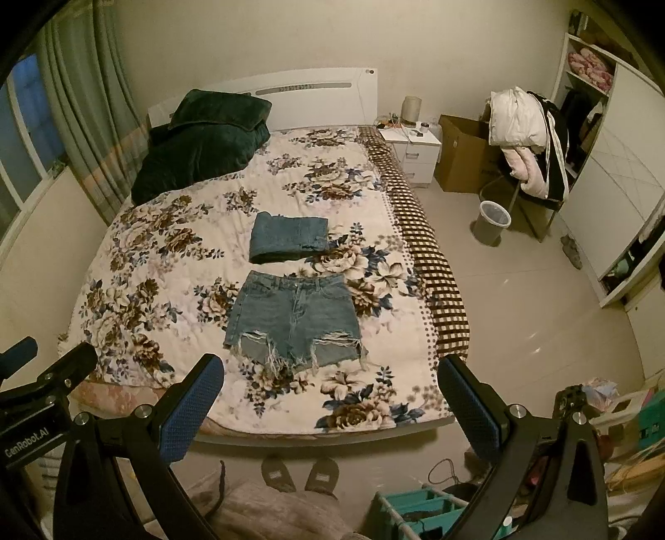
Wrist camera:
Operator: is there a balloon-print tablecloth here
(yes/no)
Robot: no
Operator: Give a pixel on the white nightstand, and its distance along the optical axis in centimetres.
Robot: [414, 151], 167.3 centimeters
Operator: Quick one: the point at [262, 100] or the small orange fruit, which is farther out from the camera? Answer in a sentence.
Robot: No small orange fruit in view, so I can't say.
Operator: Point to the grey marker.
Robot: I don't see any grey marker in this image.
